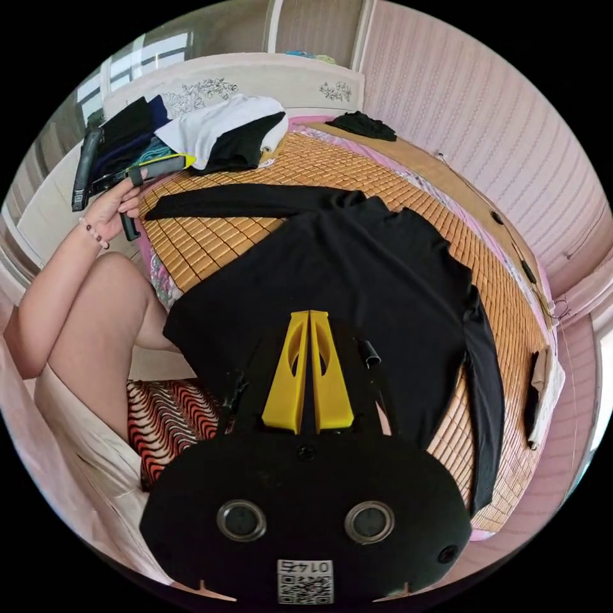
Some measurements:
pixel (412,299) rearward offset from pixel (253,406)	11.4 inches
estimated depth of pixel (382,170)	24.4 inches
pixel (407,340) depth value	12.3 inches
